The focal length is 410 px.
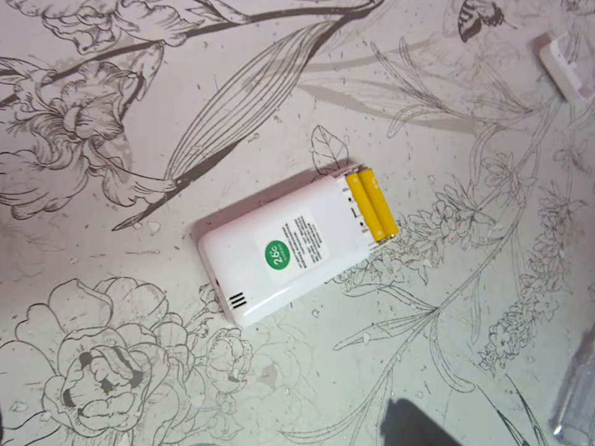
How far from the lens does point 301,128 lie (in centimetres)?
29.2

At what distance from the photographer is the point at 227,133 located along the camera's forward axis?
26.4cm

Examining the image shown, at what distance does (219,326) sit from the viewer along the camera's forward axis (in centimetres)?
24.2

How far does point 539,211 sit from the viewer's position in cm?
38.0

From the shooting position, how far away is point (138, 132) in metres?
0.235

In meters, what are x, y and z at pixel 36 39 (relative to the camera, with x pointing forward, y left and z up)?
(0.213, 0.155, 0.104)

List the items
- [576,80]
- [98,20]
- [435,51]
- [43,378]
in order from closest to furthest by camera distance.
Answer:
[43,378], [98,20], [435,51], [576,80]

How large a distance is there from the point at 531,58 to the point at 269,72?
0.253 metres

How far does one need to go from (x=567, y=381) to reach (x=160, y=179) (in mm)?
313

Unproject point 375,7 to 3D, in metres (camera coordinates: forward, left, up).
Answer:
(0.343, -0.058, 0.160)

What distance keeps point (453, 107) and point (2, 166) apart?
12.91 inches

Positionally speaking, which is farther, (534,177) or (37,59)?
(534,177)

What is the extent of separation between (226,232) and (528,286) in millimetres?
237

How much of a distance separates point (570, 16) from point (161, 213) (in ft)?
1.411

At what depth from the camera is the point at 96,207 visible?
0.710ft

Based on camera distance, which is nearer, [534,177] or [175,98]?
[175,98]

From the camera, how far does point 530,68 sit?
1.349ft

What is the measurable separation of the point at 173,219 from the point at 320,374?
124mm

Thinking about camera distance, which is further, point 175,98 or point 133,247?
point 175,98

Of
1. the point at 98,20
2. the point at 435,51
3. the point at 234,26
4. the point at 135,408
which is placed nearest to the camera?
the point at 135,408

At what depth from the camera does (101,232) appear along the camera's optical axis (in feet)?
0.709

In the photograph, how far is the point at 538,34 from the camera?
426mm

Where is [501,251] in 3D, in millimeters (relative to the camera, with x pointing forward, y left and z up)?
(354, -140, -17)
